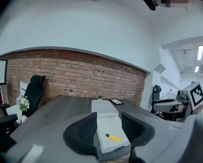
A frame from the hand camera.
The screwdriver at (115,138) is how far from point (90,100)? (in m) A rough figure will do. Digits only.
0.61

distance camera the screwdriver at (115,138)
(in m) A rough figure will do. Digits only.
0.21

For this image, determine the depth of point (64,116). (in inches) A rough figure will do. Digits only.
14

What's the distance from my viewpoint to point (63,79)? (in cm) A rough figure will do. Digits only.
78

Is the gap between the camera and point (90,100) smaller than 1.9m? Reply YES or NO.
YES

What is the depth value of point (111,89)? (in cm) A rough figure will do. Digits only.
95

